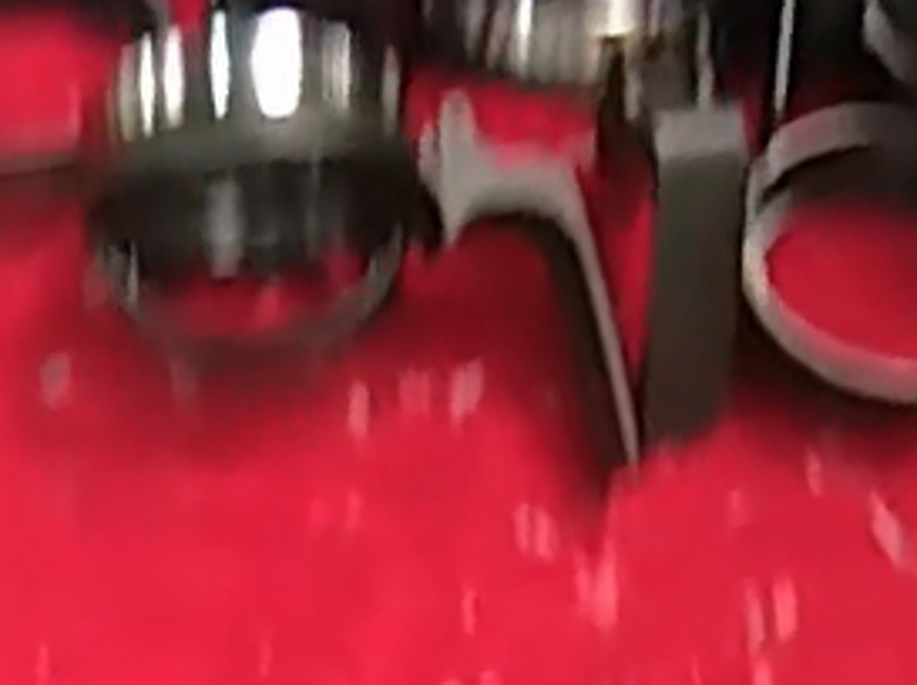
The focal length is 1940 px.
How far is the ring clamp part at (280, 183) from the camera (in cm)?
42.2
